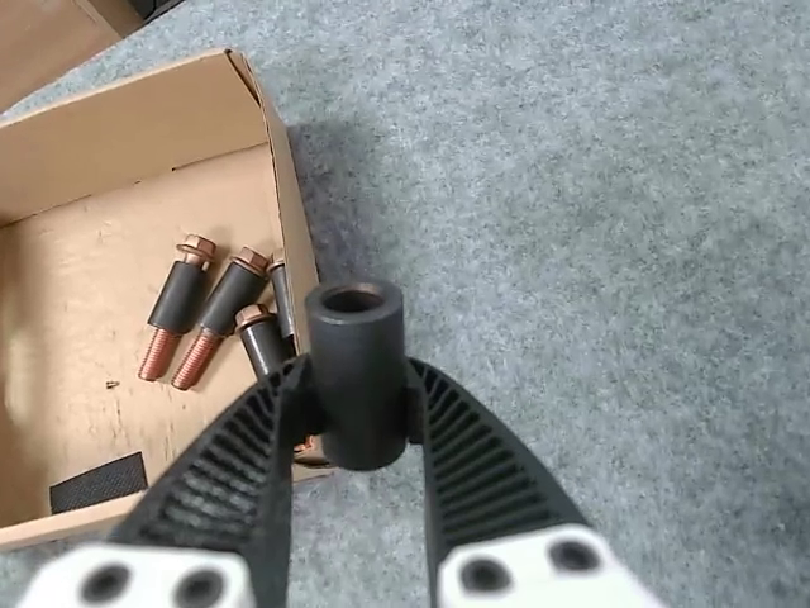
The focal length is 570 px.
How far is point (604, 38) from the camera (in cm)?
29.1
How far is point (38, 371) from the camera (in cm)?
31.1
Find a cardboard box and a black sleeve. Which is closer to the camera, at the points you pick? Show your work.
Cardboard box: pixel (153, 114), depth ≈ 28.9 cm
Black sleeve: pixel (357, 367), depth ≈ 11.6 cm
Comparison: 11.6 < 28.9
Closer: black sleeve
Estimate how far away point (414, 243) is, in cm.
28.3
